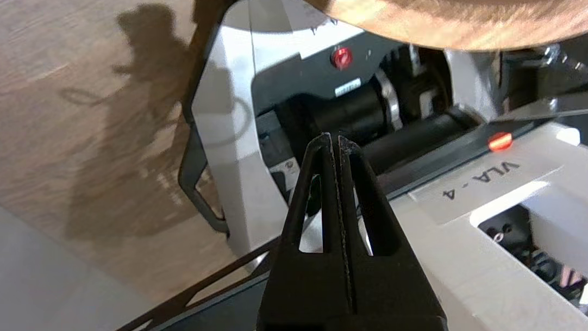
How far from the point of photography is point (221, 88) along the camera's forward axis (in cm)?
47.3

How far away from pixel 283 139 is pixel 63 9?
16.73 inches

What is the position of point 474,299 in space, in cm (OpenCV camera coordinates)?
(10.4, 7.7, 20.0)

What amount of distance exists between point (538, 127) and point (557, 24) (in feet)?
0.604

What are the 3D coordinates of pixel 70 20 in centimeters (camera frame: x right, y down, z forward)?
(-37.7, -24.6, 60.4)

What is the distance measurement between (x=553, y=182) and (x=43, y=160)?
84.3cm

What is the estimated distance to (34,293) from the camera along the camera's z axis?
749 millimetres

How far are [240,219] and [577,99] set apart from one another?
0.482 meters

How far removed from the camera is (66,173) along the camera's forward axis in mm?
756

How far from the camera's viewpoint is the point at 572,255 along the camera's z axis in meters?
0.300

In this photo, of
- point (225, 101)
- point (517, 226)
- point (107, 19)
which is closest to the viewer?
point (517, 226)

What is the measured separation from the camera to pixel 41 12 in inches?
23.14

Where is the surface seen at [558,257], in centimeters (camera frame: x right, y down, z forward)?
(25.0, 8.7, 32.6)

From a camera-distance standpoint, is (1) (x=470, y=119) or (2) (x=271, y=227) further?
(2) (x=271, y=227)

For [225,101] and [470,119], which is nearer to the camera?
[470,119]

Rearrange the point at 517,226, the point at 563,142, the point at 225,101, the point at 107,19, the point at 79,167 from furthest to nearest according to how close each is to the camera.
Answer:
the point at 79,167, the point at 107,19, the point at 225,101, the point at 517,226, the point at 563,142

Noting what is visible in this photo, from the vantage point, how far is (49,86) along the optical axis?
65.4 cm

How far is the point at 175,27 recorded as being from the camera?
650 millimetres

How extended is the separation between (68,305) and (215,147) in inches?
23.12

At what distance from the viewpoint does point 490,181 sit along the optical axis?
27.3 centimetres

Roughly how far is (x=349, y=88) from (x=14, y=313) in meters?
0.751

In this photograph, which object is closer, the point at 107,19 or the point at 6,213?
the point at 107,19

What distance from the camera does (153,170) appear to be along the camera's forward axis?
2.634 ft
